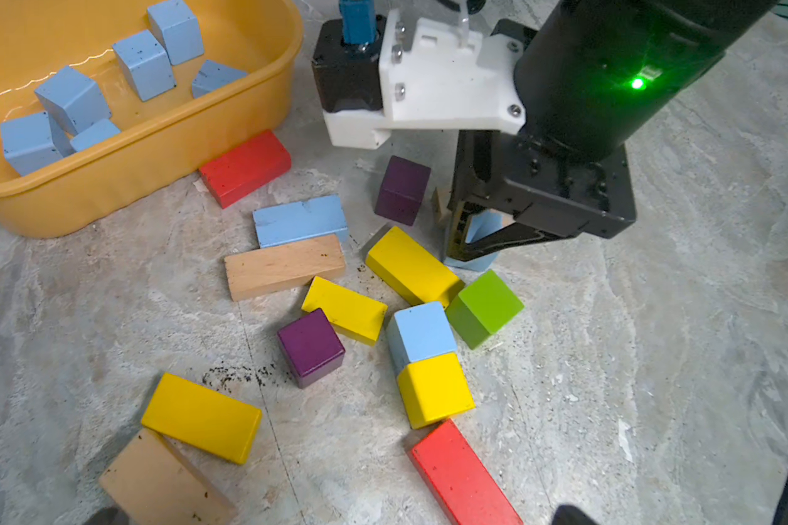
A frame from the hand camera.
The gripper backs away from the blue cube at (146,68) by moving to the right.
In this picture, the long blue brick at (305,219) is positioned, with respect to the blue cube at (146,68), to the right.
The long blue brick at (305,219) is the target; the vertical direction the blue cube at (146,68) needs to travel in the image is down.
